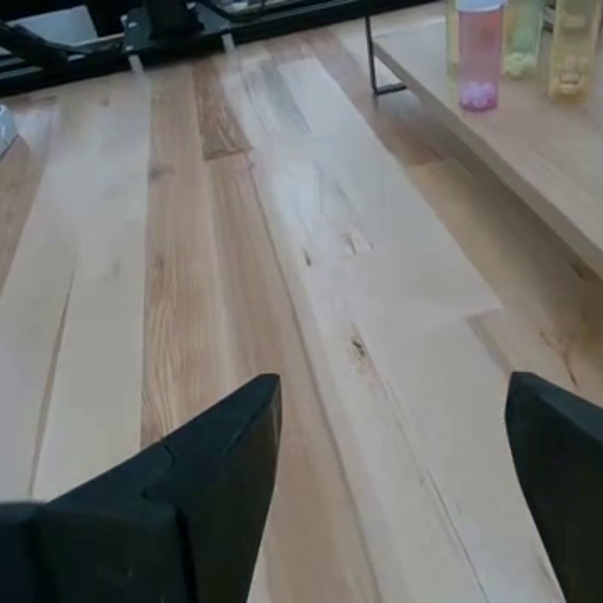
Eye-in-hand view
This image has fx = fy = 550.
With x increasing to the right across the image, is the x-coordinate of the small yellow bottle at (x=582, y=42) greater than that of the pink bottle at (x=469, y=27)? yes
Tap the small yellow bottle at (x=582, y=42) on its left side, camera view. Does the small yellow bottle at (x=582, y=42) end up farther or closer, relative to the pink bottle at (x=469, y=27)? farther
